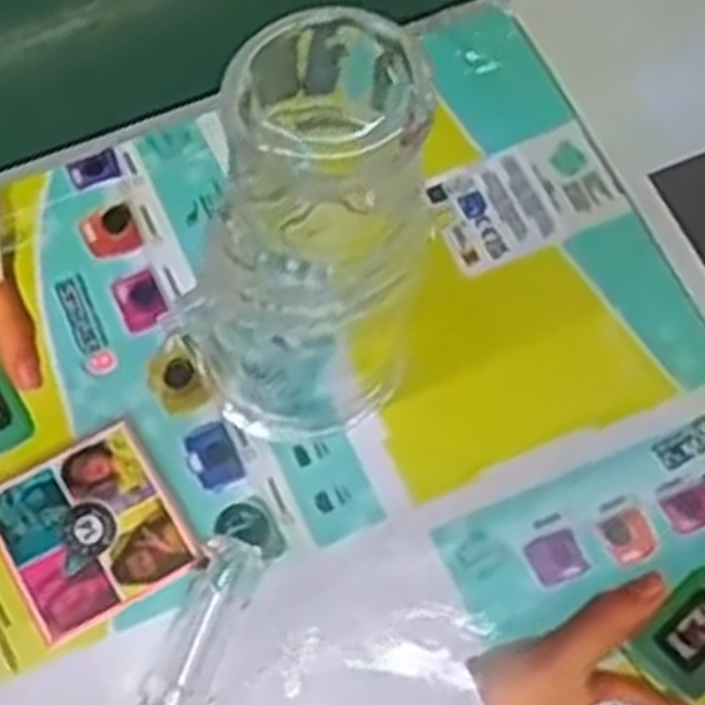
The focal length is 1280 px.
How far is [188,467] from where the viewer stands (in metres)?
0.463

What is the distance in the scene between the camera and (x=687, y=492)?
18.58 inches

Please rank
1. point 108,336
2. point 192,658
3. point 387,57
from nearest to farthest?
point 387,57, point 192,658, point 108,336

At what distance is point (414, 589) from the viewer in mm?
448

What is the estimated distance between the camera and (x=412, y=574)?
0.450 meters

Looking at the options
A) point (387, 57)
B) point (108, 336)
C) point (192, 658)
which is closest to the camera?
point (387, 57)

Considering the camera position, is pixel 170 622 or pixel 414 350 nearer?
pixel 170 622

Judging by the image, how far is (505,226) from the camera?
20.01 inches

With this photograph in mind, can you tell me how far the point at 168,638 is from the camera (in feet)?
1.417

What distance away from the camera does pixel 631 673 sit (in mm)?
442

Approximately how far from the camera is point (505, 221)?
51.0 cm

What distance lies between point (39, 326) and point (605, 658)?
23.6 cm

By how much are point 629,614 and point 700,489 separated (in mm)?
55

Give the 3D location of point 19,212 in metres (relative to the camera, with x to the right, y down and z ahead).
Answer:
(-0.131, -0.055, 0.492)

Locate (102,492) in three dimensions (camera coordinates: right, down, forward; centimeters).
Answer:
(-9.0, 5.1, 45.6)

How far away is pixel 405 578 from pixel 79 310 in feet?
0.519

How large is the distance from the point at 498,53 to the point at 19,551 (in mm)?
284

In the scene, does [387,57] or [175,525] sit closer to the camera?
[387,57]

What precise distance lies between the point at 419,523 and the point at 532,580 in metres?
0.043

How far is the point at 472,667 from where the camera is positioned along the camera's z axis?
44.0 centimetres

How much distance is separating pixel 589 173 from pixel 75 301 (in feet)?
0.686

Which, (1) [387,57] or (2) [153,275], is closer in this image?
(1) [387,57]

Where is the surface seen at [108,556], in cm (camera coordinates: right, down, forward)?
(-8.6, 7.2, 44.7)
